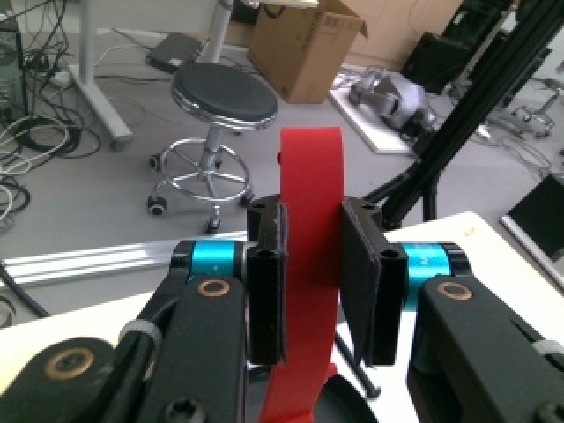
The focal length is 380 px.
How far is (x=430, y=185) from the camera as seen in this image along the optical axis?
1.483m

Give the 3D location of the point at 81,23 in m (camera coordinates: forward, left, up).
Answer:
(1.356, 0.723, 0.678)

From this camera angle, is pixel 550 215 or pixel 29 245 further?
pixel 550 215

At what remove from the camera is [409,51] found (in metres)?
3.038

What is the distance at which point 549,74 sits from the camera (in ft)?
12.980

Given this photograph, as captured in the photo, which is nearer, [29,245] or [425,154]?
[29,245]

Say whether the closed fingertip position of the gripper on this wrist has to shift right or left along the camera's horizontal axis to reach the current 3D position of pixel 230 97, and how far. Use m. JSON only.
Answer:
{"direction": "left", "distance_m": 0.156}

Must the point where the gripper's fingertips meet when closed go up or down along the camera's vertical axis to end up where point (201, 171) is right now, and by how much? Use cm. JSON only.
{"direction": "up", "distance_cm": 14.4}

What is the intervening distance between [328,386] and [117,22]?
157.0 cm

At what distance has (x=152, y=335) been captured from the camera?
0.206 feet

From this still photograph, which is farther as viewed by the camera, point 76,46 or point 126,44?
point 126,44

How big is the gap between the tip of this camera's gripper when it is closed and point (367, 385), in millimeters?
327

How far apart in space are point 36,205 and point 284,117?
52.10 inches

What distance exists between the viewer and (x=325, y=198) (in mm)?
103

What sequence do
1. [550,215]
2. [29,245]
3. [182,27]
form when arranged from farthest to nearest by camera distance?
[550,215]
[182,27]
[29,245]

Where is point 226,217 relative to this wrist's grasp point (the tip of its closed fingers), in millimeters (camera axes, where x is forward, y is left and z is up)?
(1267, 208, -15)

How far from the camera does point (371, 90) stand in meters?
2.408

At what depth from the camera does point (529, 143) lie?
10.929ft

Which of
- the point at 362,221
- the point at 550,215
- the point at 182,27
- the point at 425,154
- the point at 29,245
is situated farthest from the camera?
the point at 550,215

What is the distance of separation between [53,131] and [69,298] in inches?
26.90

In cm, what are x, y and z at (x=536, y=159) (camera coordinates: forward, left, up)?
(310.5, -204.8, 41.9)

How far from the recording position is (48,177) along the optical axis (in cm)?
122.0

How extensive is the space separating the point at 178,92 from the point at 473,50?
300.6 centimetres

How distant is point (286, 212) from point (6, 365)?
0.325m

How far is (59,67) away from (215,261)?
1870 millimetres

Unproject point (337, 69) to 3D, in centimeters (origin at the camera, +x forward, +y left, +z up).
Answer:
(222.9, -32.1, 82.5)

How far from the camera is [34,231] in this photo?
1071 millimetres
